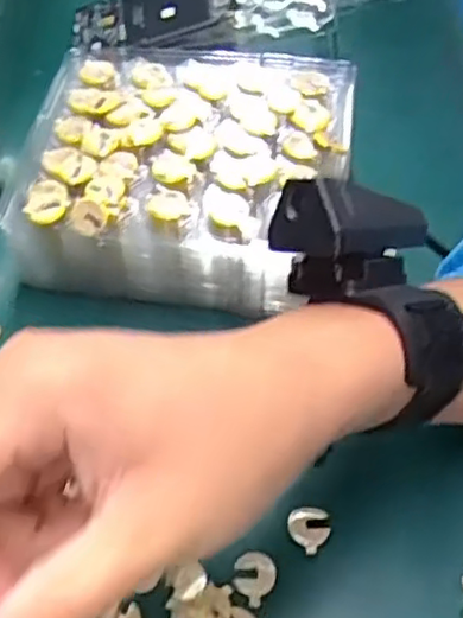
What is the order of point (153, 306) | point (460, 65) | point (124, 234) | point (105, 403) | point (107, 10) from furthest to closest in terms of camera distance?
1. point (107, 10)
2. point (460, 65)
3. point (153, 306)
4. point (124, 234)
5. point (105, 403)

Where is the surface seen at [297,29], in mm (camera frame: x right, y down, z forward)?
(46, -198, 531)

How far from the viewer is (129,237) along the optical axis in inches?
14.72

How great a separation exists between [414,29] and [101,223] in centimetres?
31.3

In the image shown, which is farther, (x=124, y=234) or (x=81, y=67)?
(x=81, y=67)

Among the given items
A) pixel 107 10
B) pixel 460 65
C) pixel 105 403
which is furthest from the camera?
pixel 107 10

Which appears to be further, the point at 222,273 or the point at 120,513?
the point at 222,273

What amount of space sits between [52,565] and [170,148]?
247mm

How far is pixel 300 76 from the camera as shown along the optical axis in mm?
432

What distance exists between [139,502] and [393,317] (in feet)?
0.372

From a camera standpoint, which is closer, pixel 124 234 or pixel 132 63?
pixel 124 234

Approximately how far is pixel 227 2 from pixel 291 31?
53mm

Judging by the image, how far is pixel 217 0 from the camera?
53.8 centimetres

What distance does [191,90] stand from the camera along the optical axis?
422 mm

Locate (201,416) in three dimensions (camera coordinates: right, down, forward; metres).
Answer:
(-0.009, 0.031, 0.224)

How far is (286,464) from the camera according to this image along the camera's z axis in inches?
9.27

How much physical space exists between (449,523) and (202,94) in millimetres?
255

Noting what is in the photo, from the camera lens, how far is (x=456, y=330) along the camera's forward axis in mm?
276

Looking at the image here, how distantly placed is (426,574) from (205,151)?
22.6 cm

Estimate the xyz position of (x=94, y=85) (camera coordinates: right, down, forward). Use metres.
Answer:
(-0.080, -0.131, 0.434)

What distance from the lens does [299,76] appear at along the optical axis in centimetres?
43.1

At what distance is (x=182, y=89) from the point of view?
0.422 metres

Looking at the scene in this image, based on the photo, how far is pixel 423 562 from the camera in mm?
338
